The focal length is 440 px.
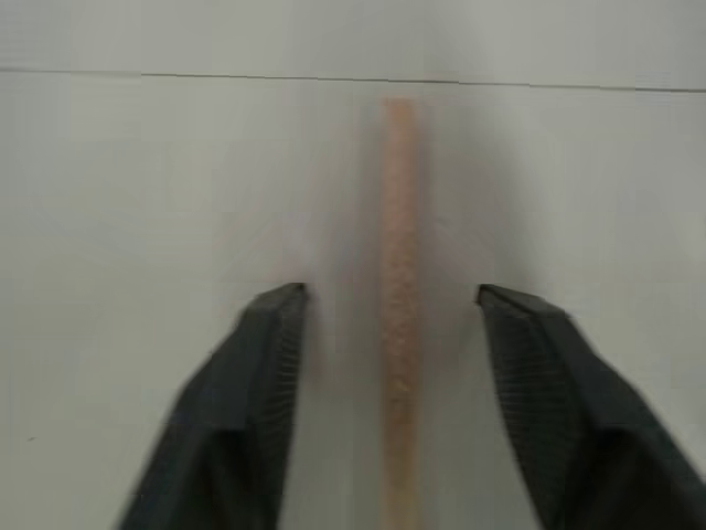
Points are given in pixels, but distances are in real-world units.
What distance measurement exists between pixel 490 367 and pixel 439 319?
15 millimetres

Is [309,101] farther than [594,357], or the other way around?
[309,101]

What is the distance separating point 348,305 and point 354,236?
1.7 cm

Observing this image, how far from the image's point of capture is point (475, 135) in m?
0.116

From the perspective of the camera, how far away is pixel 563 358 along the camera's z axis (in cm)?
6.6

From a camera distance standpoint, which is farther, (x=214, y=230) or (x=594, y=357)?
(x=214, y=230)

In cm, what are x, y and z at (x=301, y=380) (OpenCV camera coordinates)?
(-1.1, 2.4, 9.4)

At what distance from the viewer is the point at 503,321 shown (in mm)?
92

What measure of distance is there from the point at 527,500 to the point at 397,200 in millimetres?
70

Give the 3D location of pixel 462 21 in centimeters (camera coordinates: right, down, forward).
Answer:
(3.2, -7.2, 12.6)

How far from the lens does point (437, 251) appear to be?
0.340ft

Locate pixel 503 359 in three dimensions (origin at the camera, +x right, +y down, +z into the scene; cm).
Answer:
(3.1, 1.9, 9.0)

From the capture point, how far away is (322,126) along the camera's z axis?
0.113 metres

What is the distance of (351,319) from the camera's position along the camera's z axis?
98 mm

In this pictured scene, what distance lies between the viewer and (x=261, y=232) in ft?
0.342

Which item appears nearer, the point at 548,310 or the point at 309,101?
the point at 548,310

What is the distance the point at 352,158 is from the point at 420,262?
0.032 m

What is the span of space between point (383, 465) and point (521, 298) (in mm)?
44

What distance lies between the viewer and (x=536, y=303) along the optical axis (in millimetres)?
86

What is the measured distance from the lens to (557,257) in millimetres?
105
